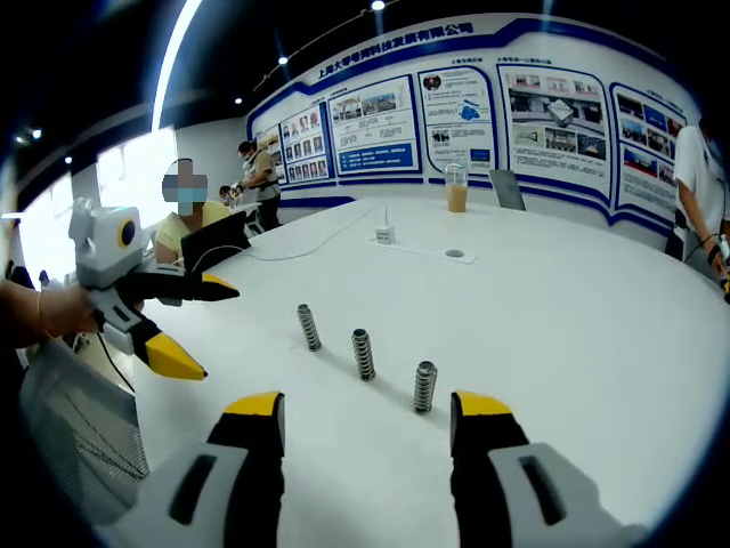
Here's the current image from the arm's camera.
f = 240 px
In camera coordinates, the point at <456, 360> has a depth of 0.8 ft.
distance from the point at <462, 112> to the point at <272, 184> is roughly 6.6 ft
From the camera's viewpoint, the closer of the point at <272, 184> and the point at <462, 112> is the point at <462, 112>.
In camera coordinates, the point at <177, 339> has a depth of 1.0 ft.
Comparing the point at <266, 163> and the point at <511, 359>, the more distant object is the point at <266, 163>.
